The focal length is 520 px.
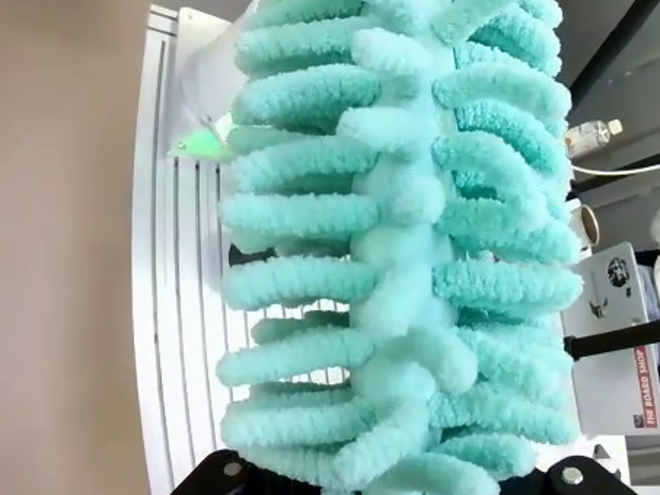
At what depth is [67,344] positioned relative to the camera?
39.6cm

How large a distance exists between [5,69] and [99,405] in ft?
1.054

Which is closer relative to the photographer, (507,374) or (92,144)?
(507,374)

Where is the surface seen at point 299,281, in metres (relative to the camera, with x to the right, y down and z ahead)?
(-0.006, 0.006, 0.093)

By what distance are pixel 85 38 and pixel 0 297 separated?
28.8cm

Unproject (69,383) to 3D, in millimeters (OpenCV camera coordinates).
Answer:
(-215, 107, 385)

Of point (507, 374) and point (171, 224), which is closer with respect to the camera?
point (507, 374)

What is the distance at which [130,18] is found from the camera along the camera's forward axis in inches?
21.42

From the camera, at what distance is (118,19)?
20.89 inches

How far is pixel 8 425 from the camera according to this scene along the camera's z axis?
1.103ft

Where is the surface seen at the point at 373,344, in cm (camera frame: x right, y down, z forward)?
(0.7, 1.7, 9.1)

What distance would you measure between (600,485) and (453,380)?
0.134 feet

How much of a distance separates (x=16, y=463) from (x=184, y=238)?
30.4cm

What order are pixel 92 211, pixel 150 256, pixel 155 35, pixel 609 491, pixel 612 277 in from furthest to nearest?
pixel 612 277 → pixel 155 35 → pixel 150 256 → pixel 92 211 → pixel 609 491

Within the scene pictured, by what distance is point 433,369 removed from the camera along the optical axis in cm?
8.5

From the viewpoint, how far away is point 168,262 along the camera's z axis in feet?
1.815

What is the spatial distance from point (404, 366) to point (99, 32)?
0.561 metres

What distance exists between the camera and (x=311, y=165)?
0.313 ft

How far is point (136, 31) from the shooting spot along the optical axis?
21.47 inches

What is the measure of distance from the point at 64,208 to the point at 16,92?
0.126 metres

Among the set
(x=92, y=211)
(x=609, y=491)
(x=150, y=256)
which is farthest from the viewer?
(x=150, y=256)

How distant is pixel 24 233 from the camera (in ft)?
1.304

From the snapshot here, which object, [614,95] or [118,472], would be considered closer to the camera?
[118,472]
